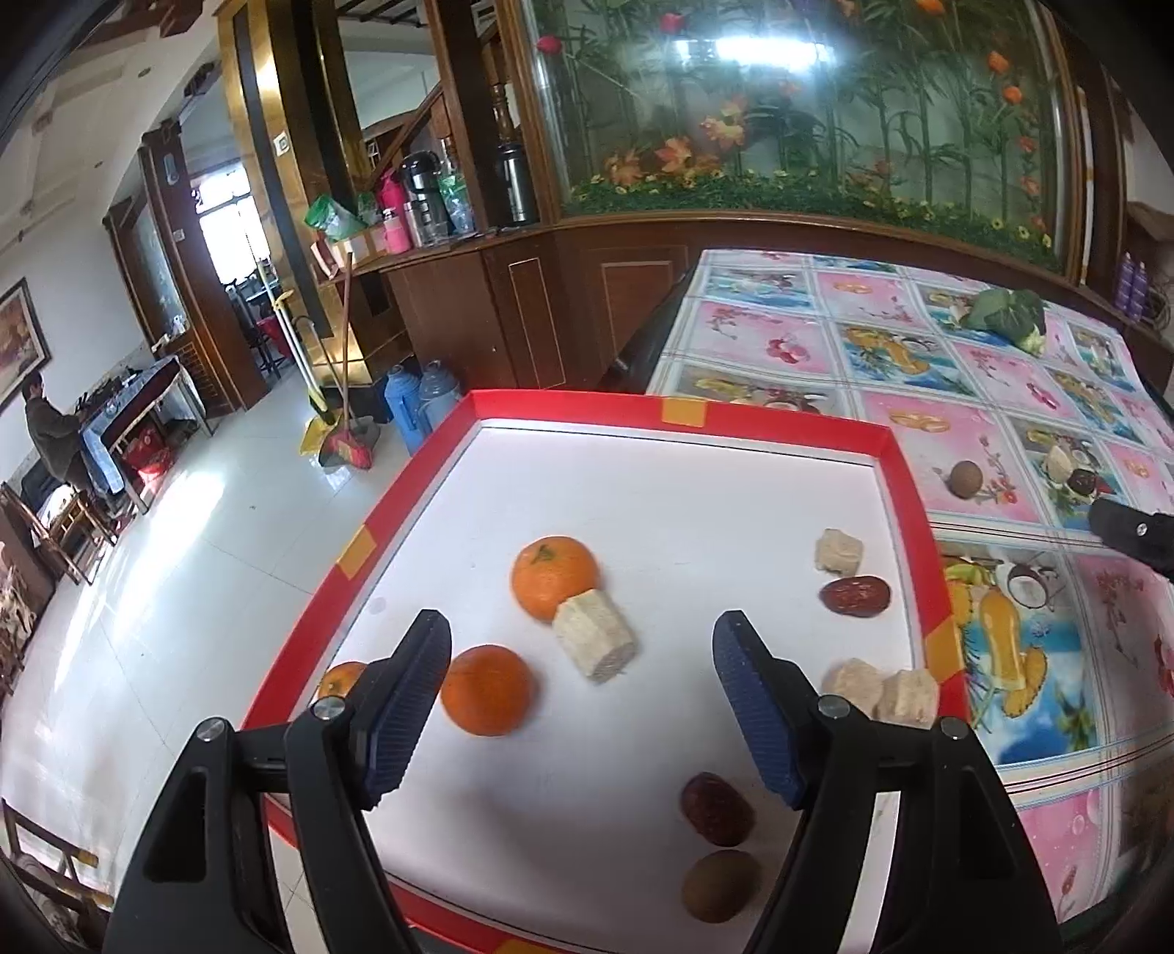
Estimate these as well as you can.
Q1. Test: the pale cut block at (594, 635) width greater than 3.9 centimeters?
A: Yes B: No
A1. B

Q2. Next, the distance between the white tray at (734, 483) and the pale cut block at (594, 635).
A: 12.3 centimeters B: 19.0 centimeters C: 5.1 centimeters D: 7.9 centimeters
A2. A

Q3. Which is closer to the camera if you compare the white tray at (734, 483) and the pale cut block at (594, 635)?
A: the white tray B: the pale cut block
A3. B

